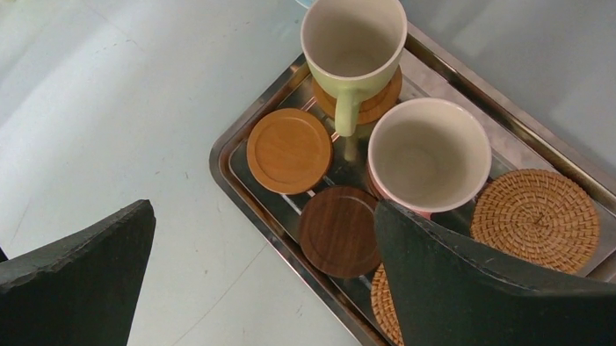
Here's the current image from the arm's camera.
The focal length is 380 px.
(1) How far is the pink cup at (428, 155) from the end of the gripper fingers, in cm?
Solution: 25.6 centimeters
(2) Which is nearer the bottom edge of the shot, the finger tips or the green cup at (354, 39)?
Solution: the finger tips
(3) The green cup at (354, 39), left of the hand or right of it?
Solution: right
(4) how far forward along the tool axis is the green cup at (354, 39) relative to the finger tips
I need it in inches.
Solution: 8.7 inches
